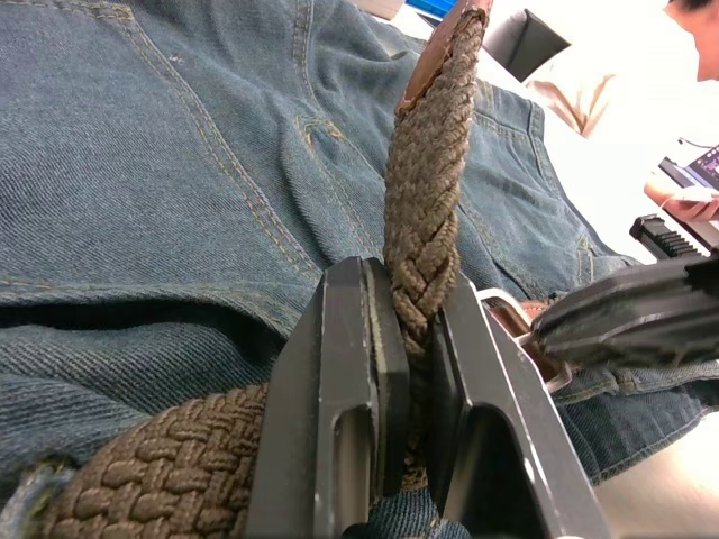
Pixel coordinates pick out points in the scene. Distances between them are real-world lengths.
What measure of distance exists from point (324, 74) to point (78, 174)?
0.666 feet

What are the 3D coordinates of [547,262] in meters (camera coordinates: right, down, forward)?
(0.122, -0.003, 0.287)

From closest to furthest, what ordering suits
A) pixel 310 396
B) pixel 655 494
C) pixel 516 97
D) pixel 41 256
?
1. pixel 310 396
2. pixel 41 256
3. pixel 655 494
4. pixel 516 97

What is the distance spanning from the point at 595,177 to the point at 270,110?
1.559 feet

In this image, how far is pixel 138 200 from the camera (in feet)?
0.505

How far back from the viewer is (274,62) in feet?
0.938

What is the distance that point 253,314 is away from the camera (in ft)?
0.415

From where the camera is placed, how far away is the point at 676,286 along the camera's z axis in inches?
6.43

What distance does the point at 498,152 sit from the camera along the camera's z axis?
403 mm

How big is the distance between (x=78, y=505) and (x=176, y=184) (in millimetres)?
130

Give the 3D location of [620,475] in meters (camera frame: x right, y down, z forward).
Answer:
(0.116, 0.092, 0.194)

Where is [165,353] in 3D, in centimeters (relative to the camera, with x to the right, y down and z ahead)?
(-4.9, 2.2, 11.2)

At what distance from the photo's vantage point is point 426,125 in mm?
83

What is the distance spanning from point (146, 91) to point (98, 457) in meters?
0.183

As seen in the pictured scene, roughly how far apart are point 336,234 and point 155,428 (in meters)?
0.136

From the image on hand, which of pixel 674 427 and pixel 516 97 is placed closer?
pixel 674 427

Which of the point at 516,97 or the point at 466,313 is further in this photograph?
the point at 516,97

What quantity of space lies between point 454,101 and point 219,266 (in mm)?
103

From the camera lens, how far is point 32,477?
75mm

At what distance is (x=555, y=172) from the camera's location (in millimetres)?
441

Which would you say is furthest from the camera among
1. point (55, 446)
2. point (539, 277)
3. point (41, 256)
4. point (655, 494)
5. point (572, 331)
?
point (539, 277)

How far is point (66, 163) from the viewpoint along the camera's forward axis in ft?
0.483
